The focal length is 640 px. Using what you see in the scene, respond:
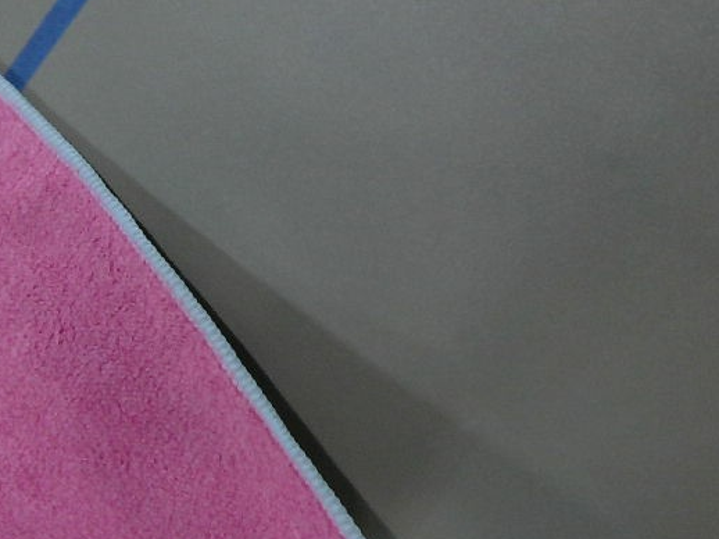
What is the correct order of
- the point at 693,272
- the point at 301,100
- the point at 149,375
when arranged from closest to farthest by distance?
the point at 693,272 → the point at 301,100 → the point at 149,375

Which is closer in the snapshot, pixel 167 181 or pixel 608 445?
pixel 608 445

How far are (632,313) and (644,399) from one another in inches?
0.91

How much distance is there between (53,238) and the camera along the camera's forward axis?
0.749 ft

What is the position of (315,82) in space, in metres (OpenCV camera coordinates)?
(-0.013, -0.057, 0.194)

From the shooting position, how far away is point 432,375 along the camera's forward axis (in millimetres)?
189

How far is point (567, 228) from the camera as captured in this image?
17.5cm

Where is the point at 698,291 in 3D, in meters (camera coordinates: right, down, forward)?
(0.087, 0.006, 0.166)

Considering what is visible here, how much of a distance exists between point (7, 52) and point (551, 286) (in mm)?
207

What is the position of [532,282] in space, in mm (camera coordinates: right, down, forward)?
(48, 4, 179)

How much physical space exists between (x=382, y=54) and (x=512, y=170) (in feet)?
0.17

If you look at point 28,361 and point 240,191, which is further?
point 28,361

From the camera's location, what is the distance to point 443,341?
18.8 cm

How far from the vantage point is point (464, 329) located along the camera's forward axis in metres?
0.18

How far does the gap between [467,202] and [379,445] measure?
78 mm

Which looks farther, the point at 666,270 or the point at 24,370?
the point at 24,370

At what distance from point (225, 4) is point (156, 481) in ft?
0.52

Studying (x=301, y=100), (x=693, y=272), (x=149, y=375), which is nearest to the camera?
(x=693, y=272)

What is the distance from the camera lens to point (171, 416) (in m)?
0.21

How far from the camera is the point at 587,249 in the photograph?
0.17 metres

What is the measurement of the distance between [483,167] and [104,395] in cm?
15.0

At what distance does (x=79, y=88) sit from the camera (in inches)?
8.73

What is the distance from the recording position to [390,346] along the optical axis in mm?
193
